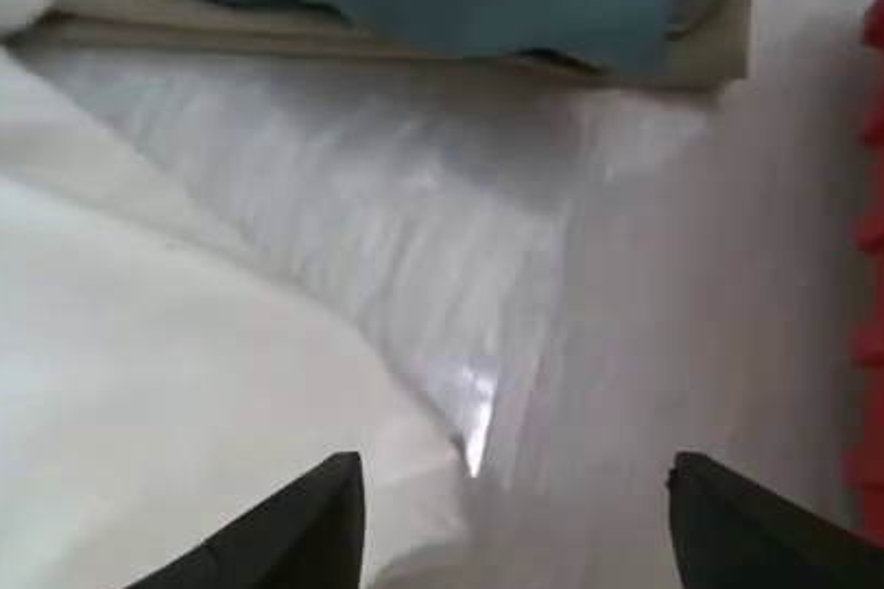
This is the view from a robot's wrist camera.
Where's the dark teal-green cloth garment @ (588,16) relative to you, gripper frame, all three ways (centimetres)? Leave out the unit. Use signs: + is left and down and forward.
(-2.3, -7.5, +9.1)
